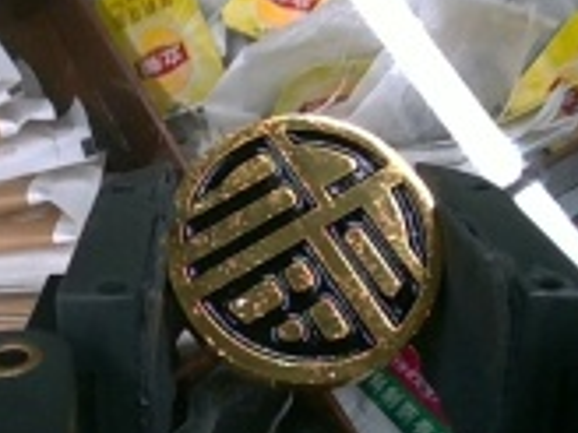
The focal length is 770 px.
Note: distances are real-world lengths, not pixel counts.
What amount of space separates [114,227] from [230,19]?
0.317 feet

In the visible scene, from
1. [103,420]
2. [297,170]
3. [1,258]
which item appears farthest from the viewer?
[1,258]

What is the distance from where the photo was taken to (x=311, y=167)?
0.095 metres

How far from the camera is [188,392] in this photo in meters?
0.127

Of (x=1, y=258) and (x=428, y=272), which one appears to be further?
(x=1, y=258)

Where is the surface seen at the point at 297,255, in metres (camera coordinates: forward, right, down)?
(0.090, 0.001, 0.004)

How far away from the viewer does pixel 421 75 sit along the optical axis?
160mm

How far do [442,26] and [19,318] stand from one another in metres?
0.100

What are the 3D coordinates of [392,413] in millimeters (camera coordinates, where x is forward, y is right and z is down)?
(146, 19, 36)

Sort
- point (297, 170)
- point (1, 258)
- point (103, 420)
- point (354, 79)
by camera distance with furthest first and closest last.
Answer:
point (354, 79) → point (1, 258) → point (297, 170) → point (103, 420)

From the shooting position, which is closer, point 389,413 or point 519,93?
point 389,413

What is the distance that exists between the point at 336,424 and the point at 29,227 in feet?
0.219

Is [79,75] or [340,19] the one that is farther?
[79,75]

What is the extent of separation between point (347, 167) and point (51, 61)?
0.362 ft

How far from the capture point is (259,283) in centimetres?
8.9

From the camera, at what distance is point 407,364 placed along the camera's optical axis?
154mm

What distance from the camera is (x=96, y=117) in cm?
16.6

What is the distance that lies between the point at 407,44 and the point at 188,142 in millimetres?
50

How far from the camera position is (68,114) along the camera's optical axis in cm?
16.5

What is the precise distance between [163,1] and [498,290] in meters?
0.119

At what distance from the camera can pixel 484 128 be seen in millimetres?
157

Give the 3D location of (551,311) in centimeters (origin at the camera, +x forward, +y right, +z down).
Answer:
(7.3, 2.4, 0.9)

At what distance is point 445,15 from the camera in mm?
158
